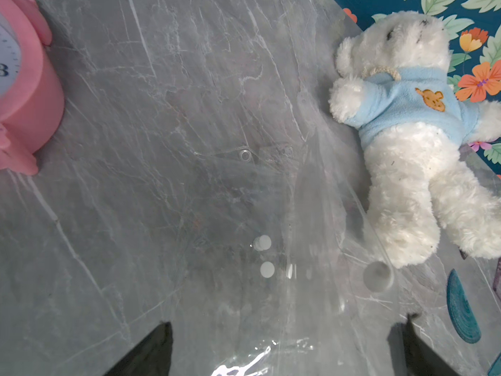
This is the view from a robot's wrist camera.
### What left/right and up/down correction puts the white teddy bear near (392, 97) dead ahead of the jaws?
right: 11.6 centimeters and up: 6.2 centimeters

### For the pink alarm clock, give the up-or-down offset from the gripper's boresight in the wrist image.
up: 7.2 centimeters

### The pink alarm clock - right of the hand or not? Return a boolean.
false

### Along the approach direction, how far is the pink alarm clock past the fingertips?
7.8 centimeters

### How far ahead, along the approach direction, is the white teddy bear from the gripper fingers?
21.9 centimeters

